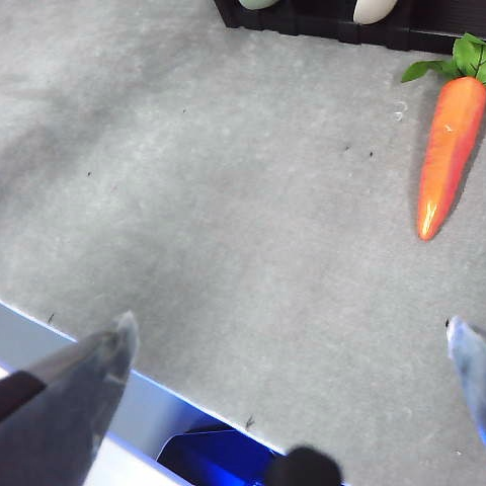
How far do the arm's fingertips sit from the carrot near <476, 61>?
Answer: Roughly 0.347 meters.
